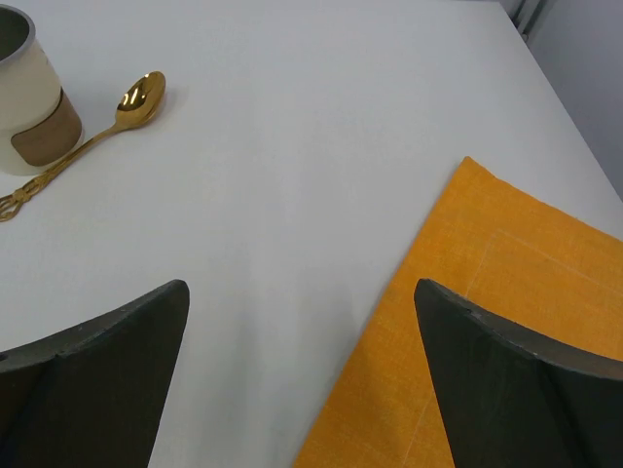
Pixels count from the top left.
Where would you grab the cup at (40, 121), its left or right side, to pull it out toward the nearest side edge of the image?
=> left
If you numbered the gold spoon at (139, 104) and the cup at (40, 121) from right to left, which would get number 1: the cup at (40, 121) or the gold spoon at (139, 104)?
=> the gold spoon
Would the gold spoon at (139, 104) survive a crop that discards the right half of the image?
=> yes
